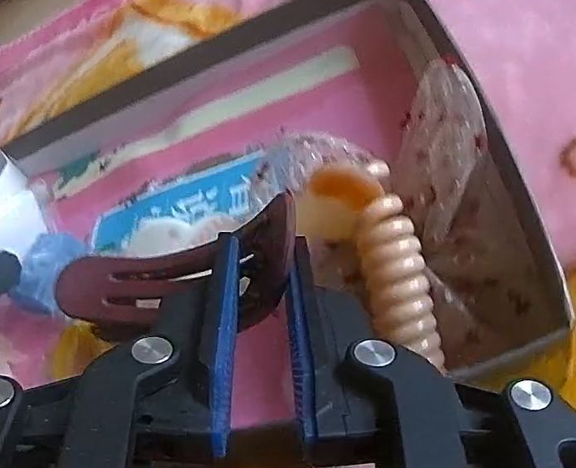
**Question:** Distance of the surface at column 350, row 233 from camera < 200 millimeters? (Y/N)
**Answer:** Y

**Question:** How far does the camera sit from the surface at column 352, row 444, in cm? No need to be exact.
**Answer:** approximately 7 centimeters

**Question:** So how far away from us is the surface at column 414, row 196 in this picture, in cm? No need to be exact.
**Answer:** approximately 15 centimeters

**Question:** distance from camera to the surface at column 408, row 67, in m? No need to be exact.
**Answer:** approximately 0.24 meters

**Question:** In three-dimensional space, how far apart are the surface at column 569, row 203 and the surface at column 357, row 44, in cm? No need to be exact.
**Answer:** approximately 16 centimeters

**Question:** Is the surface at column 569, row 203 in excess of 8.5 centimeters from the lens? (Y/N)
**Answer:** Y

